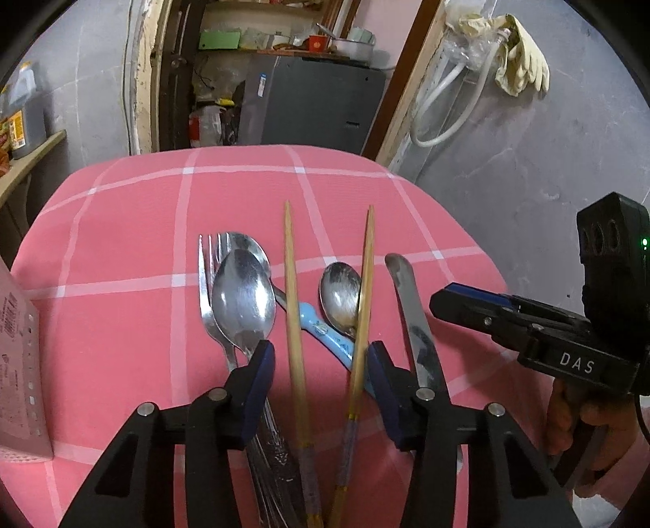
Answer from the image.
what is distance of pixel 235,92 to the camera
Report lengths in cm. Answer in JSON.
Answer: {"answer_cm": 107.2}
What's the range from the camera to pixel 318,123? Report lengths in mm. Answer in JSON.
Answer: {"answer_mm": 857}
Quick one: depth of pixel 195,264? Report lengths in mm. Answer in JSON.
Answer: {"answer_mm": 144}
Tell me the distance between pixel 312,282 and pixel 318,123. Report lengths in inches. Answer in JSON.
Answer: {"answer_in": 37.4}
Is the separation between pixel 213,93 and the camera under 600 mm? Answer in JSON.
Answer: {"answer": false}
